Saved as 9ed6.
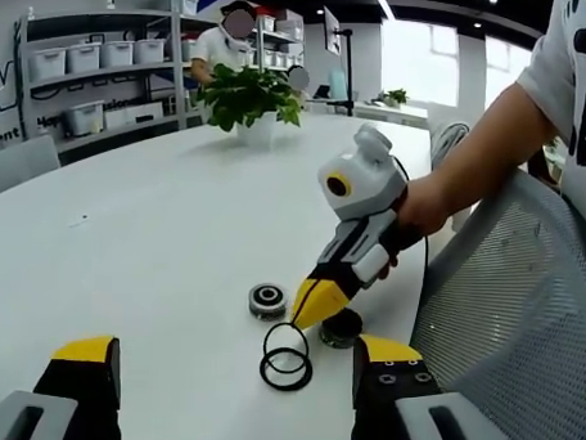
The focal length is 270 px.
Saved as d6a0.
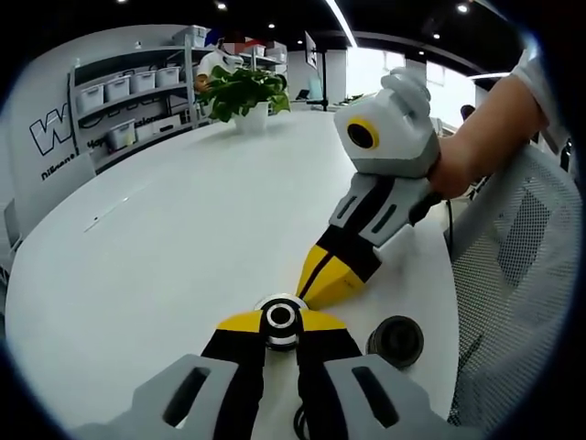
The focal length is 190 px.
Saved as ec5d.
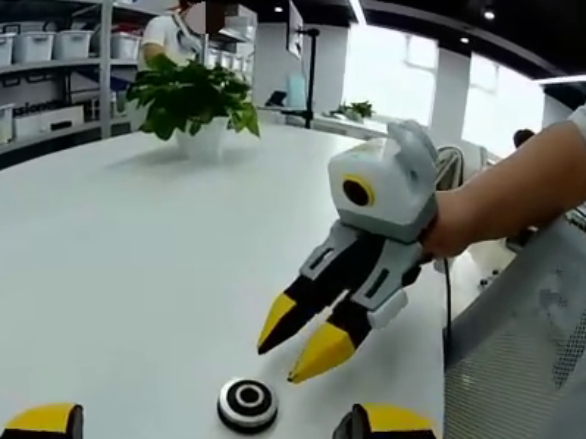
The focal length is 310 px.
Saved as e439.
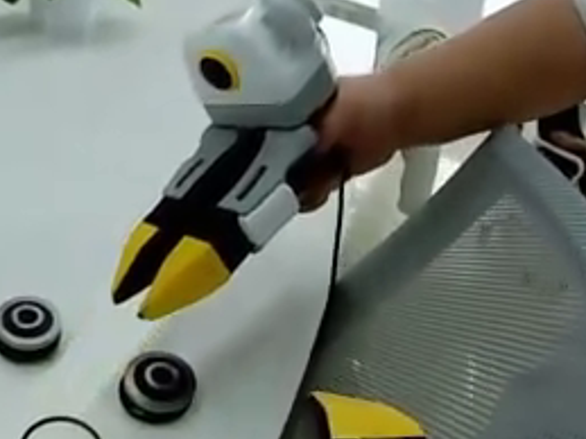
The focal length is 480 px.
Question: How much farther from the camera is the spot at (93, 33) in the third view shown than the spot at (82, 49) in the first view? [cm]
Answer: 61.3 centimeters

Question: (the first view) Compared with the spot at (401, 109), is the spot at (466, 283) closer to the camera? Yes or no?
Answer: yes

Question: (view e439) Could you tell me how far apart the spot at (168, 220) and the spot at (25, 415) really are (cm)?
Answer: 13.8 centimeters

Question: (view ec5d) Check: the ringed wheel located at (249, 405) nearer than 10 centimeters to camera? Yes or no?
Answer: no

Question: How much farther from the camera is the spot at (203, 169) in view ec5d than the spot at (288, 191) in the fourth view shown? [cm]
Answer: 49.8 centimeters

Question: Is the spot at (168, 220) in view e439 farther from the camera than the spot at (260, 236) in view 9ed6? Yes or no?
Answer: no

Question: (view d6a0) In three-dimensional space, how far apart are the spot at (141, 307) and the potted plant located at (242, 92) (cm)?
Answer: 71.4 centimeters

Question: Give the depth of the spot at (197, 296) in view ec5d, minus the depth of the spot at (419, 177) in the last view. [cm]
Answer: -83.2 centimeters

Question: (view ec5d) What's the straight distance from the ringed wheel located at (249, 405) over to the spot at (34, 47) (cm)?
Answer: 233.4 centimeters

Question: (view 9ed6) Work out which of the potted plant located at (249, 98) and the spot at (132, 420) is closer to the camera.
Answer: the spot at (132, 420)

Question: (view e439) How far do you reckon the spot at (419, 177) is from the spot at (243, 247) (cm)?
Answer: 95.8 centimeters

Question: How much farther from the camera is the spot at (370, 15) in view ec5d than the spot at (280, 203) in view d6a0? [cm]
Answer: 411.1 centimeters

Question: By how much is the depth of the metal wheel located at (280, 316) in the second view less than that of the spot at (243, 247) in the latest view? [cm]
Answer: 12.1 centimeters

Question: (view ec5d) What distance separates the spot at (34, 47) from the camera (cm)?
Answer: 127.9 centimeters

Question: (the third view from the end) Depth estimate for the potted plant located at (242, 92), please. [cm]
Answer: 58.0 centimeters

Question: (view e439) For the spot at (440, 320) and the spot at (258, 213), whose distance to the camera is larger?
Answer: the spot at (440, 320)

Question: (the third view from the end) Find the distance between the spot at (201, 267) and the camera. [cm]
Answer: 17.9 centimeters

